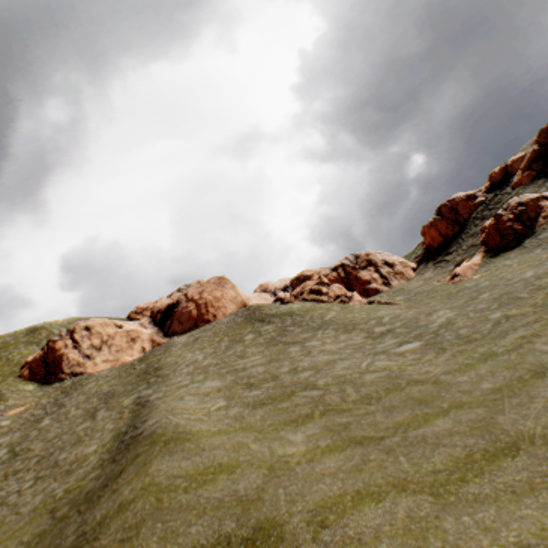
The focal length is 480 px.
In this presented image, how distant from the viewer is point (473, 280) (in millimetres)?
33730

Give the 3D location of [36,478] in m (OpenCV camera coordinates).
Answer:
(-11.16, 9.35, 23.46)

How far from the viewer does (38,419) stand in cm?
3530

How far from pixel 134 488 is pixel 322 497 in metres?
6.12

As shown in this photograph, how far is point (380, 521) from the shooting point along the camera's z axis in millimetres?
10264

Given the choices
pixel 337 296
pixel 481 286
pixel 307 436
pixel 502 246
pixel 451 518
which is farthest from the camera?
pixel 337 296

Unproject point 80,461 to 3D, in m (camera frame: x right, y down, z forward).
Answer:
(-8.89, 8.36, 22.86)

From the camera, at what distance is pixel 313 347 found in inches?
1111

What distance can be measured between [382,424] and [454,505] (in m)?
5.11

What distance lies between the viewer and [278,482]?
13.0 metres

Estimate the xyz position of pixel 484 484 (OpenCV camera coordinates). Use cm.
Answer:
(413, 407, 1059)

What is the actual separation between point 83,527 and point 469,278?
29.2 metres

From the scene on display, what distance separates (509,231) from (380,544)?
31926 millimetres

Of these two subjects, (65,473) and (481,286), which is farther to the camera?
(481,286)

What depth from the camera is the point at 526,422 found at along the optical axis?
1245 cm

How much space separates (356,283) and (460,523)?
3834 centimetres

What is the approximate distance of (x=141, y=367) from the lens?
38.7 m

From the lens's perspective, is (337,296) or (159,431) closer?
(159,431)

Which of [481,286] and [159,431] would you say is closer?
[159,431]

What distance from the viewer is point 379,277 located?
47.7 metres

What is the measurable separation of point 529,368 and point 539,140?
34677 mm

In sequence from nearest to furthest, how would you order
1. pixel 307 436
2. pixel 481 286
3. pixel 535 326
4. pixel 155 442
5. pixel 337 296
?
pixel 307 436 < pixel 155 442 < pixel 535 326 < pixel 481 286 < pixel 337 296

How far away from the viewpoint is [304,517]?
11.3m
